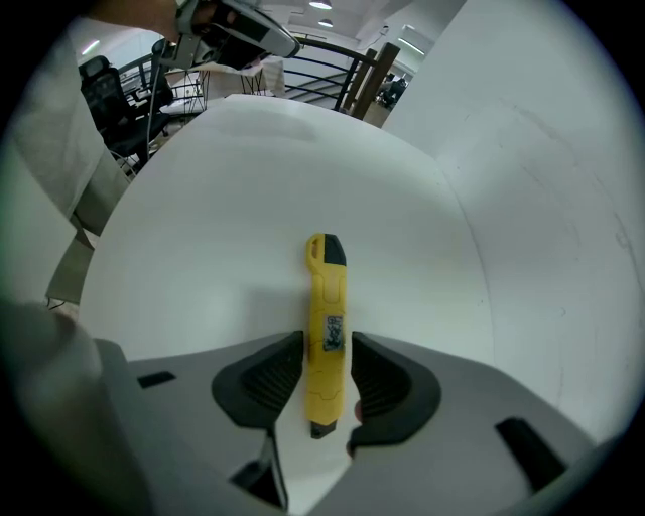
[request] Depth of the point at (324, 221) from the viewer?
[reply] Around 16.2cm.
[request] Depth of the point at (357, 343) from the viewer?
[reply] Around 9.1cm.
[request] Depth of the point at (226, 157) from the viewer?
[reply] Around 16.0cm.
[request] Depth of the point at (245, 220) from the viewer?
[reply] Around 13.8cm.
[request] Depth of the point at (283, 176) from the viewer?
[reply] Around 17.1cm.
[request] Depth of the point at (414, 172) from the viewer?
[reply] Around 28.1cm.
[request] How far into the scene is the point at (367, 168), counting from the camera?
[reply] It's 22.6cm away.
[request] Compute the norm of the vector from the point at (357, 343) to the point at (226, 157).
[reply] 25.3cm or so.
